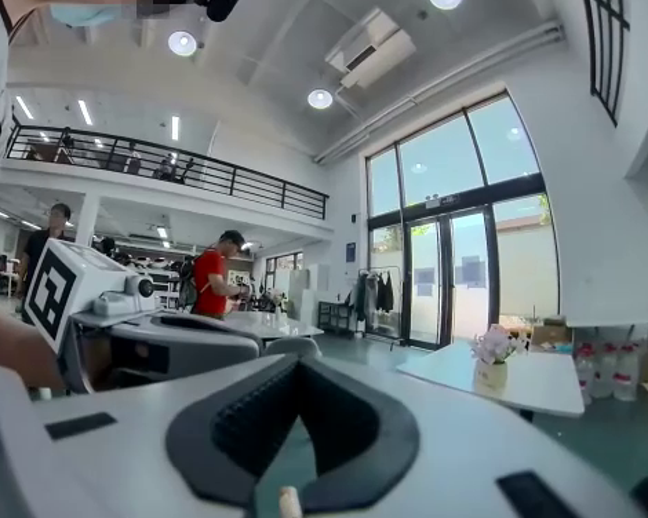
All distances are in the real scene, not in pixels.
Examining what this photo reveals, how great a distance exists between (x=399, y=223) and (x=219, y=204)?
3697 mm

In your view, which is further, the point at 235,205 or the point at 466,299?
the point at 235,205

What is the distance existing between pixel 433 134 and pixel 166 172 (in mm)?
5409

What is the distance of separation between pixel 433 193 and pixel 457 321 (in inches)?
91.86

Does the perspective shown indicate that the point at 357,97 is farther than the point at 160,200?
Yes

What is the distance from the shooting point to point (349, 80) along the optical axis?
3294 mm

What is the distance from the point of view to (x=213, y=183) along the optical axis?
3657 millimetres

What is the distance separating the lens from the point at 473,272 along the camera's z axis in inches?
120.31

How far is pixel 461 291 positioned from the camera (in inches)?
125.36

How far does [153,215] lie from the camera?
352.2cm

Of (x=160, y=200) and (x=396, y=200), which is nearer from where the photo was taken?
(x=160, y=200)

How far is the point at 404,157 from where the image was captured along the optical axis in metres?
4.202

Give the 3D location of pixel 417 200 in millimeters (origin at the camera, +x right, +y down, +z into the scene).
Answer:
(1866, -1154, 3920)

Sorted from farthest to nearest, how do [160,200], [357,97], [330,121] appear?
[330,121], [357,97], [160,200]

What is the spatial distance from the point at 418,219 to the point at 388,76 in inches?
121.75

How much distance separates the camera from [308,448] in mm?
1103

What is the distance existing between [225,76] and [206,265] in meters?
4.823

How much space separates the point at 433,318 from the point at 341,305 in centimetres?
195.9

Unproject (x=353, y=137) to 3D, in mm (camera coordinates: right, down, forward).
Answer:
(746, -2883, 4503)

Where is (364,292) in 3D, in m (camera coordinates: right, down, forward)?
(0.835, 0.691, 4.214)

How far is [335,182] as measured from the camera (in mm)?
5404

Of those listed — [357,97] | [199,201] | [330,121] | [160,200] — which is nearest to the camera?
[160,200]

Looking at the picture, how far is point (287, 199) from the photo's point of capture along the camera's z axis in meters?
4.874
